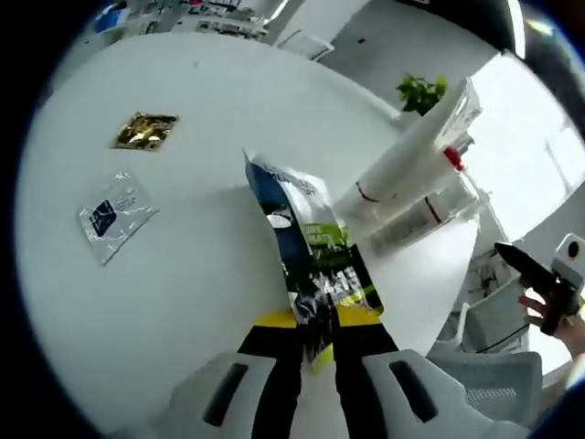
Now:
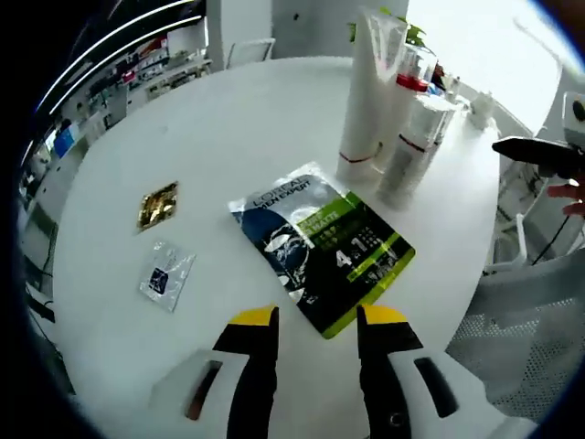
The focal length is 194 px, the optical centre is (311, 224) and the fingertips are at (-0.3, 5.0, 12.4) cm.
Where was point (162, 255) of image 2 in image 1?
[120, 188]
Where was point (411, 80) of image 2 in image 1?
[455, 155]
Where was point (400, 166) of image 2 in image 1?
[410, 224]
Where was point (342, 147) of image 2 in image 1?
[362, 179]
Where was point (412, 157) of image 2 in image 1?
[427, 222]
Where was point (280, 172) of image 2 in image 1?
[289, 167]
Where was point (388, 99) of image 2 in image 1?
[428, 161]
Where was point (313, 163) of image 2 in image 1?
[320, 180]
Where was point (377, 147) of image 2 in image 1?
[391, 197]
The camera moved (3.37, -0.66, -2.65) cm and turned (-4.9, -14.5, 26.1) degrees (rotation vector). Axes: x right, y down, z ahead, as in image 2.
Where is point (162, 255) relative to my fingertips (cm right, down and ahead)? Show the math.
Match in image 1: (120, 188)
Lens distortion: too large to triangulate
Depth by eye: about 15.6 cm
Right of the camera: about -15.6 cm
Down from the camera: about 3.3 cm
From the fingertips = (right, down, depth) - fingertips = (-15.6, 3.3, 15.6) - (-0.3, 5.0, 12.4) = (-15.3, -1.7, 3.2) cm
If I closed now, would that point be between the fingertips? no
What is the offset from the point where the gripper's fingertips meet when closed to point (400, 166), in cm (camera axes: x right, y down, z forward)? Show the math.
Match in image 1: (410, 224)
Lens distortion: significant, but it mostly cancels in the depth
Corrected for the turn = (410, 224) rotated by (4.9, 14.5, -26.1) degrees = (466, 141)
Disparity in x = 466 - 400 = 66 px
Pixels from centre = 466 - 311 = 155 px
Depth = (focal length * move right - pixels from centre * move ahead) / disparity = (194 * 3.37 - 155 * (-2.65)) / 66 = (653.78 - (-410.75)) / 66 = 1064.53 / 66 = 16.1 cm
Right of the camera: about 8.2 cm
Down from the camera: about -5.3 cm
From the fingertips = (right, down, depth) - fingertips = (8.2, -5.3, 16.1) - (-0.3, 5.0, 12.4) = (8.5, -10.3, 3.7) cm
If I closed now, would that point be between the fingertips? no
